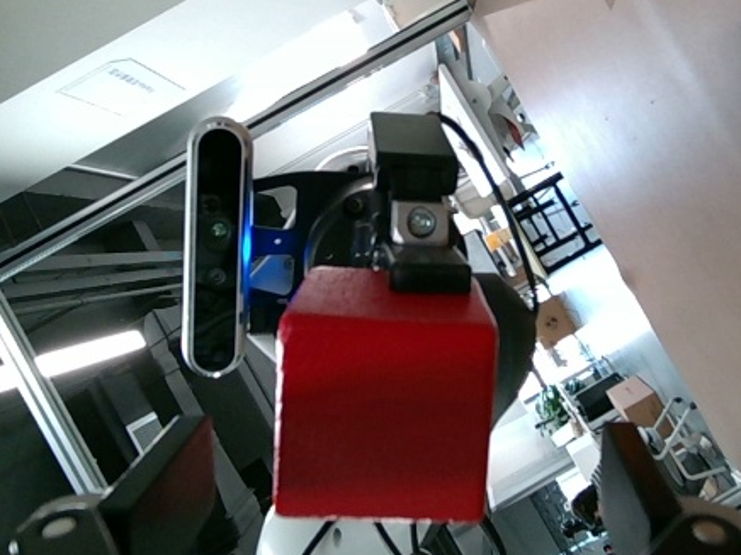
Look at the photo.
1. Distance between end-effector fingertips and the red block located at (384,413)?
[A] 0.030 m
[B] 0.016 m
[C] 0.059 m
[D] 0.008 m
A
